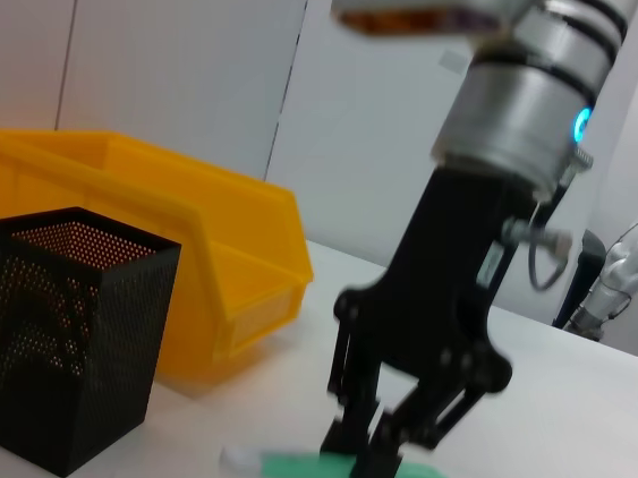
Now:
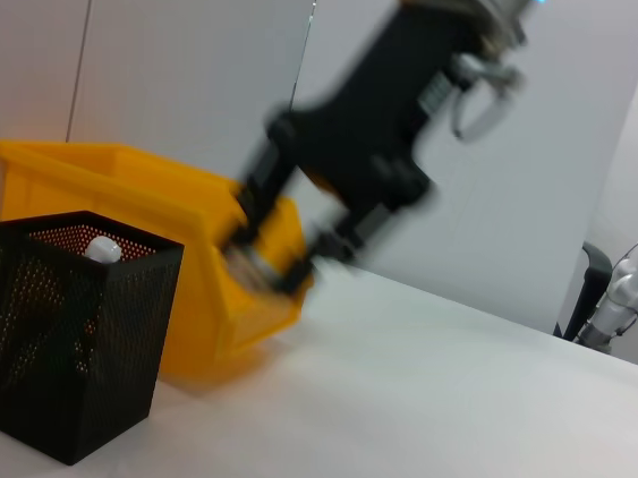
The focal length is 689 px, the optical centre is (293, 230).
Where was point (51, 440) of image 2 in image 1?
[42, 451]
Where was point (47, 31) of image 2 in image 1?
[34, 13]
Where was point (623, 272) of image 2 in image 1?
[617, 256]
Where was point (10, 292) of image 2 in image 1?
out of view
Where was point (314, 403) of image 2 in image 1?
[315, 404]
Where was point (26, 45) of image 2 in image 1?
[12, 29]
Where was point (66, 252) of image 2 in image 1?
[57, 253]
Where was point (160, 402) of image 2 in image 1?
[156, 406]
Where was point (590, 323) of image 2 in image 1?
[583, 307]
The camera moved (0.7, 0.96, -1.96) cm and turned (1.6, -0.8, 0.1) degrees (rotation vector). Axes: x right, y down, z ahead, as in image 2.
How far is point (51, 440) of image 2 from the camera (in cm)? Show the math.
Same point in image 1: (42, 451)
Lens distortion: small
Without the rotation = (42, 451) rotated by (-1.6, 0.8, -0.1) degrees = (51, 472)
Parallax in y = 472 − 440 = 32 px
Pixels from centre = 472 − 230 = 242 px
Depth = (focal length × move down − pixels from centre × move ahead) ÷ parallax = (689 × 0.96 − 242 × (-1.96)) ÷ 32 = (661.44 − (-474.32)) ÷ 32 = 1135.76 ÷ 32 = 35.5 cm
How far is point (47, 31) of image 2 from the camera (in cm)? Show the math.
Same point in image 1: (34, 13)
Lens distortion: small
Without the rotation = (34, 13) rotated by (-1.6, 0.8, -0.1) degrees = (47, 35)
Parallax in y = 35 − 31 = 4 px, too small to triangulate
Estimated depth ≈ 52.2 cm
